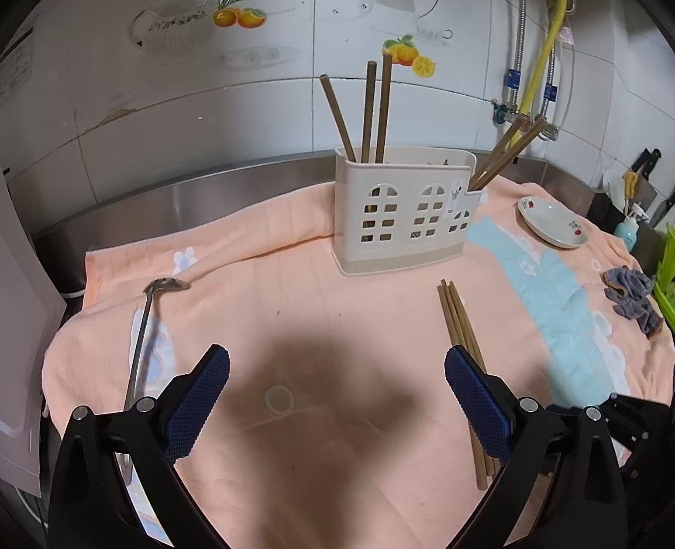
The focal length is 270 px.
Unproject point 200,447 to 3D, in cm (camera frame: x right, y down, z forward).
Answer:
(-11.2, 14.3, 16.7)

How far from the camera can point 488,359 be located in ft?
0.790

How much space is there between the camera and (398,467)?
0.550 ft

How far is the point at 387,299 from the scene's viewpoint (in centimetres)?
30.3

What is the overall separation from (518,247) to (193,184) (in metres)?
0.516

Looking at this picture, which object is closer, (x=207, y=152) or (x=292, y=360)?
(x=292, y=360)

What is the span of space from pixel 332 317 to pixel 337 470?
15.4 centimetres

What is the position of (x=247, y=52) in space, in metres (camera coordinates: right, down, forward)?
(-0.107, -0.265, 0.227)

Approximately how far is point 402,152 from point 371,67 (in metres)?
0.147

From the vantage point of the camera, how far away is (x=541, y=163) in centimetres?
50.8

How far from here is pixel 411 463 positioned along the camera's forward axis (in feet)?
0.555

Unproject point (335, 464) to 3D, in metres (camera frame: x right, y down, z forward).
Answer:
(-0.001, 0.146, 0.170)

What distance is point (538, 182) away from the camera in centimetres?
54.8

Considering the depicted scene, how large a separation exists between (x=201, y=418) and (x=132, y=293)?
269 millimetres

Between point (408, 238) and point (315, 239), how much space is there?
13.4 centimetres

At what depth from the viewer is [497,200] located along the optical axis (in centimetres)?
49.0

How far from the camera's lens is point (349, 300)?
0.300 meters

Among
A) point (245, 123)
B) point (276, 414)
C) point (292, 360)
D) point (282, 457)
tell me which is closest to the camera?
point (282, 457)

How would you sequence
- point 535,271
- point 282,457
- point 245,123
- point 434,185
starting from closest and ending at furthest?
point 282,457
point 434,185
point 245,123
point 535,271

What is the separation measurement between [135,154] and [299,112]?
0.227 metres

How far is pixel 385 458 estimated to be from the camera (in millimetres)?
173

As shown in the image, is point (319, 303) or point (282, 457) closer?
point (282, 457)

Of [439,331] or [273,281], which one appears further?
[273,281]
